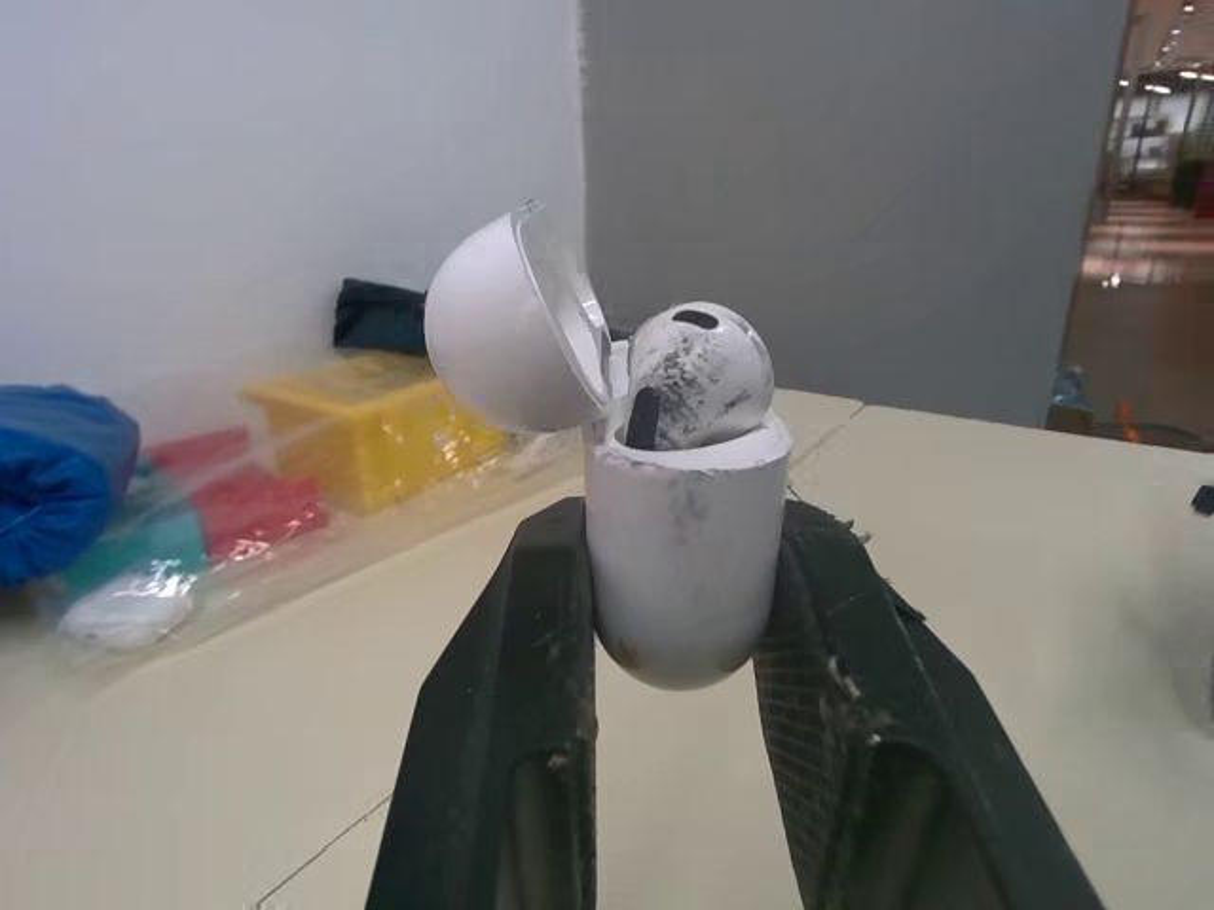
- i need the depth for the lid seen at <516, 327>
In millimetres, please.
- 68 millimetres
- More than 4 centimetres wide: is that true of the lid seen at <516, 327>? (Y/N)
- N
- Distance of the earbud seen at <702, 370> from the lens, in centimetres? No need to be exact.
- 7 centimetres
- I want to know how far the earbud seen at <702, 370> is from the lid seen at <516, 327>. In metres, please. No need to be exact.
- 0.02 metres
